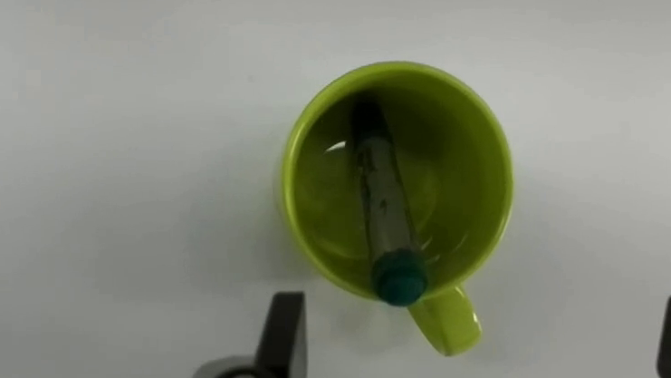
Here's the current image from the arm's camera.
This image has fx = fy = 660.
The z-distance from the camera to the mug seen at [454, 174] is 299 millimeters.
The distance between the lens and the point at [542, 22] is 341 millimeters.
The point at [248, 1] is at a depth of 324 millimeters.
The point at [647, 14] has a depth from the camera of 348 millimeters.
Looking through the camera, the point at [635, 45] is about 347 millimeters away.
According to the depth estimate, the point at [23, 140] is 312 millimeters from the camera.
